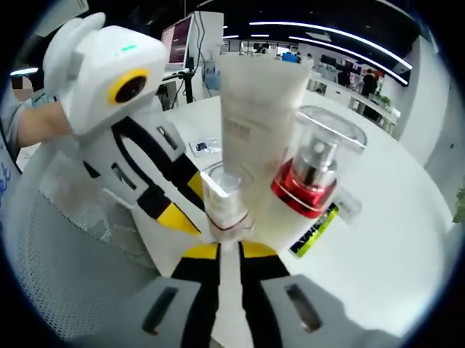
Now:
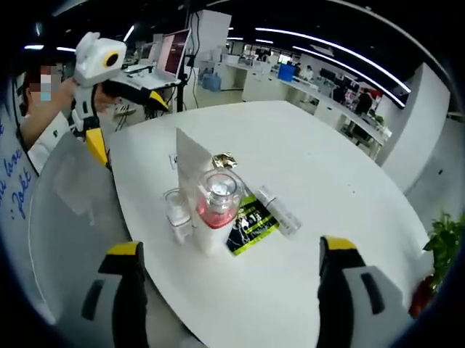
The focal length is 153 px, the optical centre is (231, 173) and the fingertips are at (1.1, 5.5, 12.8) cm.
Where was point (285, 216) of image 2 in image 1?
[346, 198]
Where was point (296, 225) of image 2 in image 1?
[357, 205]
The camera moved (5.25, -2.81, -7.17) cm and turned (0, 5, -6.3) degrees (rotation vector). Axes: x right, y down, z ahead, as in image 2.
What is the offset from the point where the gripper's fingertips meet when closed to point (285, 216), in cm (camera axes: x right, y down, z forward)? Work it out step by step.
In image 1: (346, 198)
Lens distortion: too large to triangulate
Estimated depth ≈ 28.0 cm
Right of the camera ≈ 10.7 cm
Down from the camera ≈ 8.6 cm
From the fingertips = (right, down, depth) - fingertips = (10.7, 8.6, 28.0) - (1.1, 5.5, 12.8) = (9.6, 3.1, 15.2) cm
Between the fingers? no
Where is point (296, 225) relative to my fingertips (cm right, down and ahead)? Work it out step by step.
In image 1: (357, 205)
Lens distortion: too large to triangulate
Estimated depth ≈ 26.7 cm
Right of the camera ≈ 12.7 cm
Down from the camera ≈ 10.2 cm
From the fingertips = (right, down, depth) - fingertips = (12.7, 10.2, 26.7) - (1.1, 5.5, 12.8) = (11.6, 4.7, 13.9) cm
Between the fingers? no
